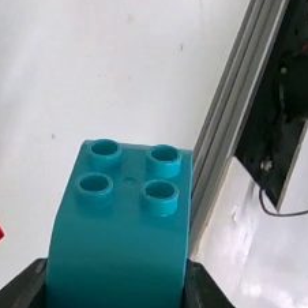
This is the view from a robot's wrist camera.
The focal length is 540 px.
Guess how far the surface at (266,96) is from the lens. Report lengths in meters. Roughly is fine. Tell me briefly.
The surface at (266,96) has a depth from the camera of 0.50 meters.
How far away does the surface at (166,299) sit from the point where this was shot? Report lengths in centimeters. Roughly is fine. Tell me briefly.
The surface at (166,299) appears at a camera distance of 12 centimeters.
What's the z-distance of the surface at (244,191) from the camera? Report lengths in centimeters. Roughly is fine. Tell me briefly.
The camera is separated from the surface at (244,191) by 50 centimeters.
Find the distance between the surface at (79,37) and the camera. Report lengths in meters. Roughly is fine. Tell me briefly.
Along the camera's viewing axis, the surface at (79,37) is 0.33 meters out.
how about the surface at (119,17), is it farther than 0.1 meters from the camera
Yes.
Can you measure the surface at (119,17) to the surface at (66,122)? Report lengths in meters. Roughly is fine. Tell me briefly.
The surface at (119,17) and the surface at (66,122) are 0.08 meters apart.
